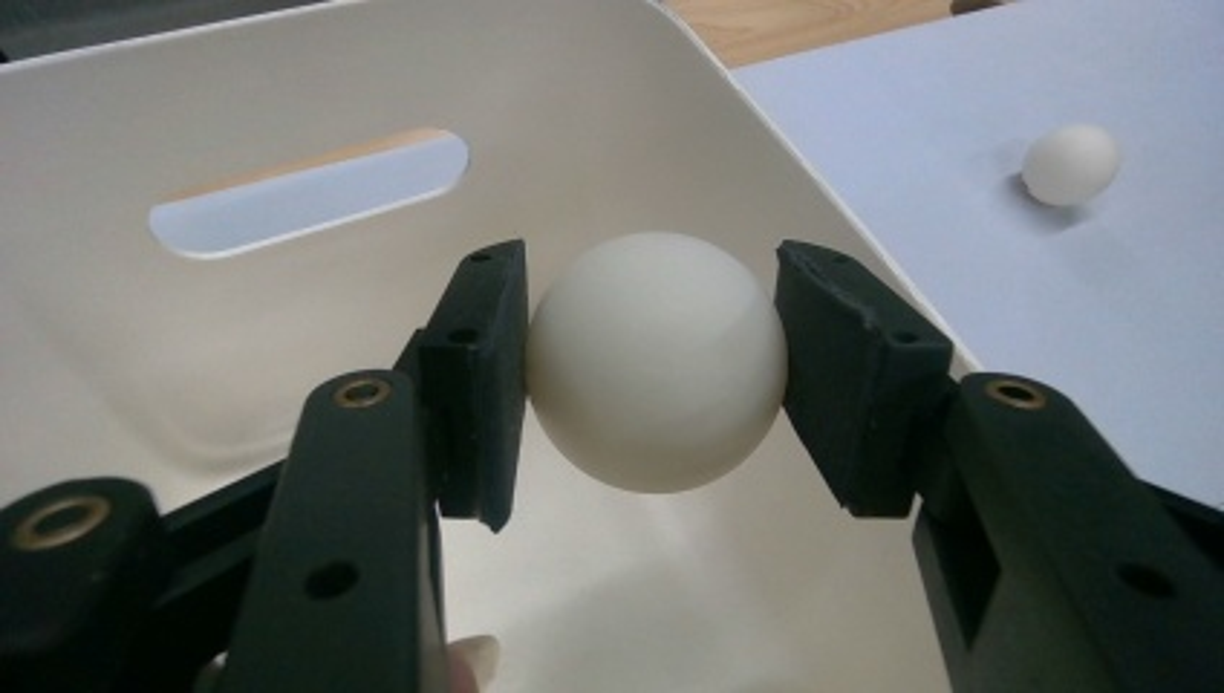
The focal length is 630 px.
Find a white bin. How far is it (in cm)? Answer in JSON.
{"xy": [174, 376], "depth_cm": 19.2}
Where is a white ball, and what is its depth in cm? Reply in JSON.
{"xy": [656, 359], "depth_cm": 9.9}
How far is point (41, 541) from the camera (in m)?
0.057
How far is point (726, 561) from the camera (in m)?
0.226
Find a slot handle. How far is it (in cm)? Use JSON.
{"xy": [310, 192], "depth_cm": 28.9}
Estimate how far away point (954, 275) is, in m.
0.299
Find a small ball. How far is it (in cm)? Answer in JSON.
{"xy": [1072, 163], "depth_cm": 30.1}
